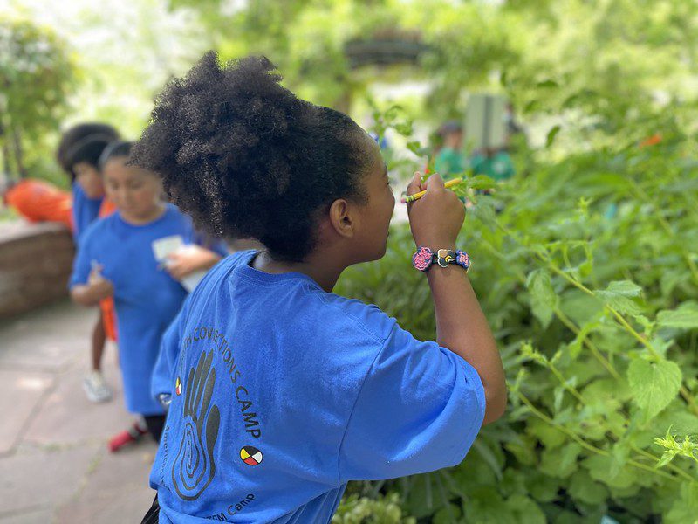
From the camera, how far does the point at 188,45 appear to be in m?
19.5

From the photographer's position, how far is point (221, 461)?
111cm

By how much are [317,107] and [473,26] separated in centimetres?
1209

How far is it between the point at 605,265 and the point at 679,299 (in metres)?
0.58

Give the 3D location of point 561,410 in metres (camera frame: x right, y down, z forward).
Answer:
(0.74, 0.52, 1.96)

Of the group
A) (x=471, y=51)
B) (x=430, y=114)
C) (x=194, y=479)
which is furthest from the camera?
(x=430, y=114)

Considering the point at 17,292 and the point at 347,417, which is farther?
the point at 17,292

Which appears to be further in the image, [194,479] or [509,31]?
[509,31]

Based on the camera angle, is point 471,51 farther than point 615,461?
Yes

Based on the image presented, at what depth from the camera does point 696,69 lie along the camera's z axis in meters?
7.54

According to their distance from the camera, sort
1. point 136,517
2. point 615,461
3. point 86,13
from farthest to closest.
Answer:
point 86,13 → point 136,517 → point 615,461

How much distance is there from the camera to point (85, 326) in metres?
5.29

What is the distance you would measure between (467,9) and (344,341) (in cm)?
1268

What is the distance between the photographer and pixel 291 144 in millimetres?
1020

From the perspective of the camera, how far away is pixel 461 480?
1873mm

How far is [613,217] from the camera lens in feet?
9.02

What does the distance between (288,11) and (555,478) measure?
14076mm

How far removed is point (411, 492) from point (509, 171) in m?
3.70

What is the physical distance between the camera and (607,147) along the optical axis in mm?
2293

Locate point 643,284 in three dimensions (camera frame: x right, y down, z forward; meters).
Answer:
(1.19, 0.09, 2.29)

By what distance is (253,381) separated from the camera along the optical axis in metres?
1.05

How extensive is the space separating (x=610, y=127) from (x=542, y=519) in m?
1.66

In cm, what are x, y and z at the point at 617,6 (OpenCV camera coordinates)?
(677, -644, 1423)
